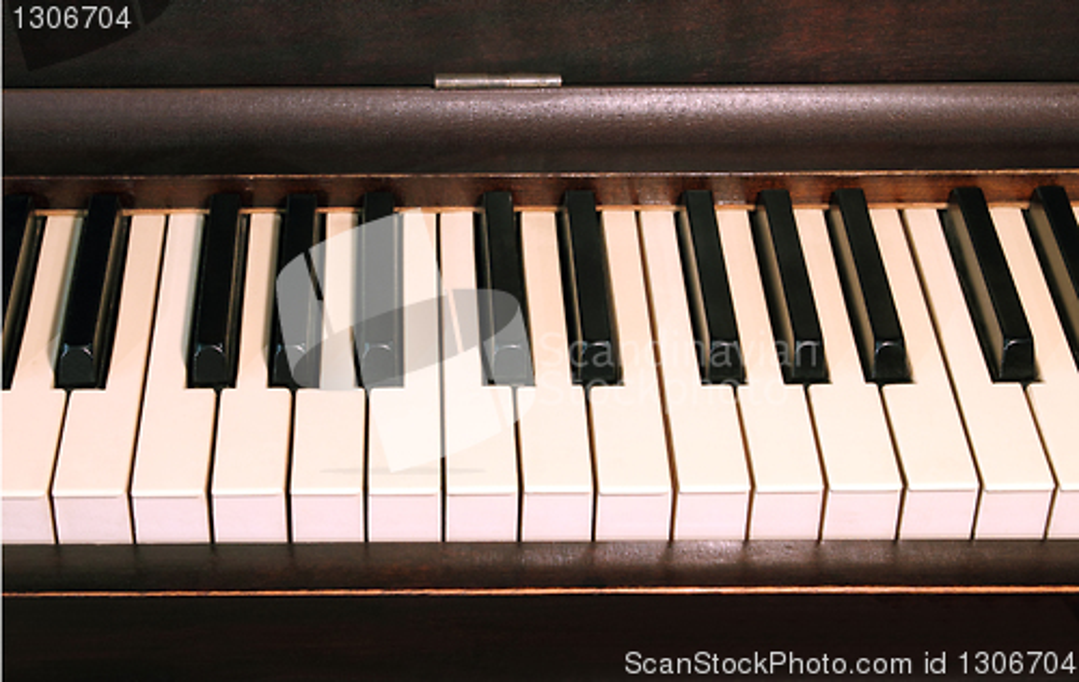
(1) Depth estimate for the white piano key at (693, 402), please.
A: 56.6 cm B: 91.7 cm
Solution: A
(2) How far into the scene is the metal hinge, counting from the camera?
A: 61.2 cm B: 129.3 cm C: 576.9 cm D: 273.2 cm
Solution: A
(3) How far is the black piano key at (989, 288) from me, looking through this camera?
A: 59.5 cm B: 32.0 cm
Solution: A
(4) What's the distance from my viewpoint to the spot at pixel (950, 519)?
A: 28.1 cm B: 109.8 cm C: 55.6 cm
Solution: C
